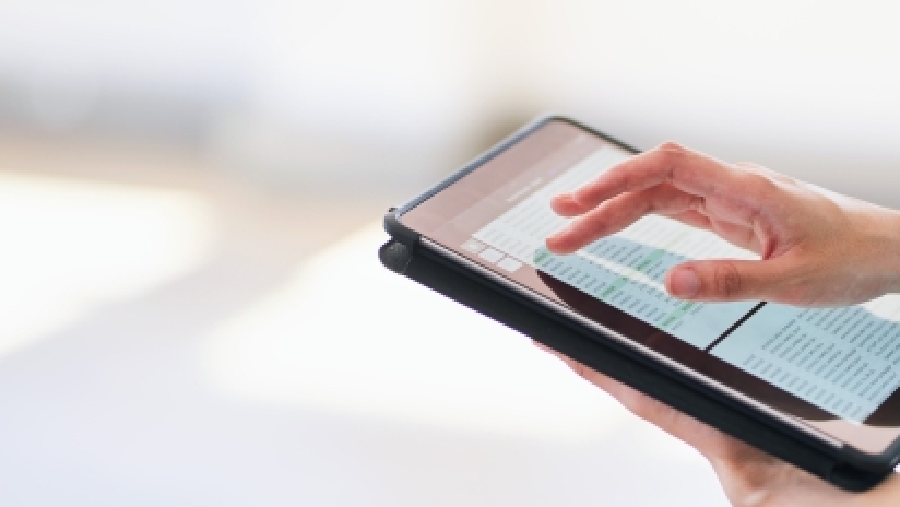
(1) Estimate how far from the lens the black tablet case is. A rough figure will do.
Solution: roughly 78 cm
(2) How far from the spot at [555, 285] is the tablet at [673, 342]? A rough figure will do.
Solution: roughly 5 cm
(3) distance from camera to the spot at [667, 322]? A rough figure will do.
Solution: roughly 80 cm
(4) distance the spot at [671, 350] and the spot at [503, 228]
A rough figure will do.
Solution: roughly 10 cm
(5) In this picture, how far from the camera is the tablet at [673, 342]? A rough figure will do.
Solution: roughly 79 cm
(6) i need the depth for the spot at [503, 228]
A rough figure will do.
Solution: roughly 84 cm
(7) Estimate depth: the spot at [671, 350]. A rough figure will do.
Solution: roughly 79 cm
